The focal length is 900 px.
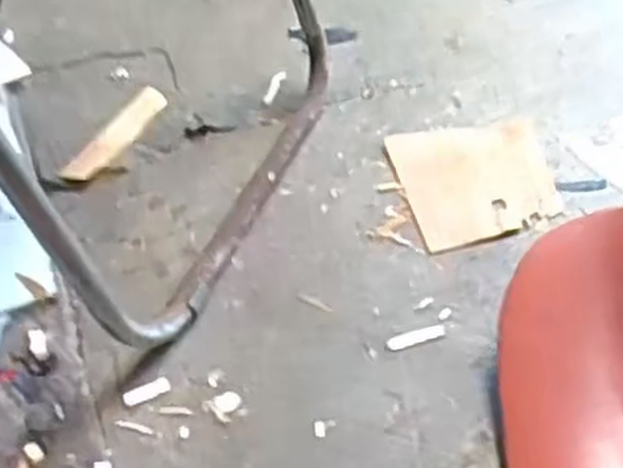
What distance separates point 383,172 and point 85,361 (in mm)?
328

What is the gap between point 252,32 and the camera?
3.656ft

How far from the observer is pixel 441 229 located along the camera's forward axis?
0.847 m

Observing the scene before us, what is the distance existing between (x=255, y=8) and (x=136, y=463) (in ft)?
1.997

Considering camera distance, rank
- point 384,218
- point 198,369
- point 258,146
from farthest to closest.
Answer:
point 258,146 → point 384,218 → point 198,369

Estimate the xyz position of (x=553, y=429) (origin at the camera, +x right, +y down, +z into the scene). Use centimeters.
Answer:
(18.6, 15.0, 67.1)

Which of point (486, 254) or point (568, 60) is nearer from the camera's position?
point (486, 254)

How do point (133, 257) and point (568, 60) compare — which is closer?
point (133, 257)

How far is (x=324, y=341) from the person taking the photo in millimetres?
782

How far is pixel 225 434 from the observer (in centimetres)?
73.6

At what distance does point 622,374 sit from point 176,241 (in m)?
0.435

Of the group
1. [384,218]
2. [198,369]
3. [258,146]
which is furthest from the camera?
[258,146]

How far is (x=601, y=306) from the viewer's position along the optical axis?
0.690m

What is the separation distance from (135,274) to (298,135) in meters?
0.213

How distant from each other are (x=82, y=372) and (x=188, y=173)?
242 mm

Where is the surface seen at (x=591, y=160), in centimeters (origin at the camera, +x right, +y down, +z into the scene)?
(28.2, -7.4, 87.8)

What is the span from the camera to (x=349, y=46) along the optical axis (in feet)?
3.392

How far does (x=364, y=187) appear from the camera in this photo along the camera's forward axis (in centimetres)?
89.7

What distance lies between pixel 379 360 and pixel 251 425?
4.61 inches

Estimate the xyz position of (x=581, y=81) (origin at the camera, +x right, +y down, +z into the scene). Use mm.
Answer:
(292, -166, 949)

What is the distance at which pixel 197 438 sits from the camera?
0.737 metres

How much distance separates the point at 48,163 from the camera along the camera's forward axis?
3.227ft
